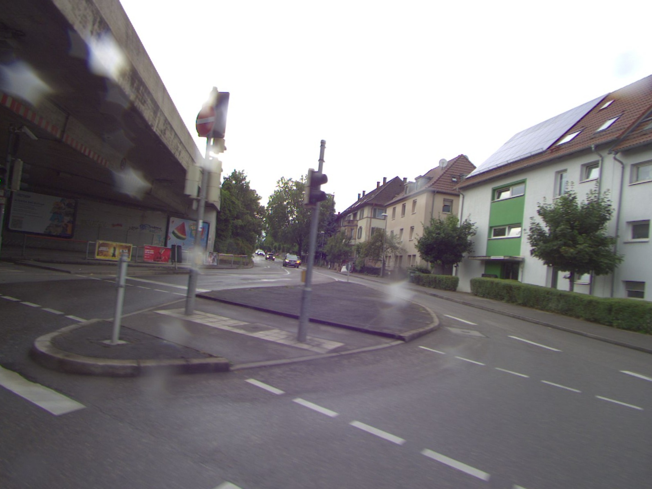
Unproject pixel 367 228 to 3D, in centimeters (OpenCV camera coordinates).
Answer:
(628, -231, 6142)

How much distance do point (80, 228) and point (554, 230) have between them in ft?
99.2

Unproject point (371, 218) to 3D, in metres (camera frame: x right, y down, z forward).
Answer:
(6.87, -3.77, 61.52)

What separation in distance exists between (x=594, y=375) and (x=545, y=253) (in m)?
13.9

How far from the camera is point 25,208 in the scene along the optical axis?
1042 inches

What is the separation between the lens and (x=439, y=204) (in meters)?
41.6

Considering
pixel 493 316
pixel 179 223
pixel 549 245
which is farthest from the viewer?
pixel 179 223

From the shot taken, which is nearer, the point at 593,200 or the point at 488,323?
the point at 488,323

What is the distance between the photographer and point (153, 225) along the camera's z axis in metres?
32.5

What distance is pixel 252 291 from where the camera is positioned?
1203 cm

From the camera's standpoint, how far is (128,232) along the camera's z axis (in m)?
31.1

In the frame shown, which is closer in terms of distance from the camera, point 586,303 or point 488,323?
point 488,323

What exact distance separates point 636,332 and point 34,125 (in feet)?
69.7

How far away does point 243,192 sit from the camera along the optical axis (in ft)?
154

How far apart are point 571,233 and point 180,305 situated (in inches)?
724

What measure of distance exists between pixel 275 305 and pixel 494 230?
24.5 m

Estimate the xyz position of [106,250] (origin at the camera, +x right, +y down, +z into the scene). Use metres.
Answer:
(-11.31, 0.30, 20.63)

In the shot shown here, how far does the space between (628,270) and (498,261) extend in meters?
9.43

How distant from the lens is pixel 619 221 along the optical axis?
65.4 ft

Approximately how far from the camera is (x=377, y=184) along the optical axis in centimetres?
7155

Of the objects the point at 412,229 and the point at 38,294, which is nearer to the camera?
the point at 38,294

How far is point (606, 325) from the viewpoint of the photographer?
1624cm

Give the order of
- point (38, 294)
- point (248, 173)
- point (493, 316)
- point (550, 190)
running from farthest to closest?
point (248, 173), point (550, 190), point (493, 316), point (38, 294)
